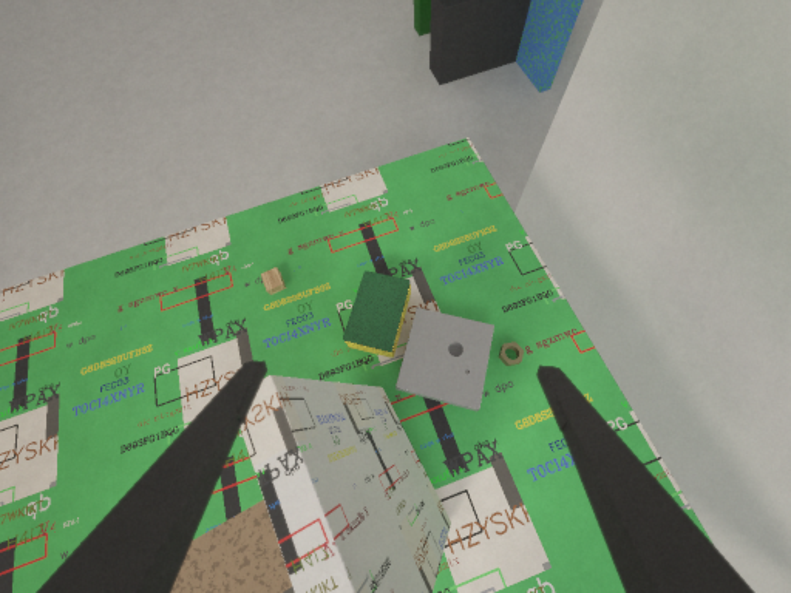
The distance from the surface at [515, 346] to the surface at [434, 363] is 10.2 cm.
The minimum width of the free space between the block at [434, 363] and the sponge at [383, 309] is 1.4 cm.
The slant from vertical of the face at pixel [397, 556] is 12 deg.
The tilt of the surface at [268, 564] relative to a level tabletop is 0 deg.
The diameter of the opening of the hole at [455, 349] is 1.8 cm.
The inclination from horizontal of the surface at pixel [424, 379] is 0 deg.
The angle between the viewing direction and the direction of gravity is 23 deg.
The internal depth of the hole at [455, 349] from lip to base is 1.1 cm.
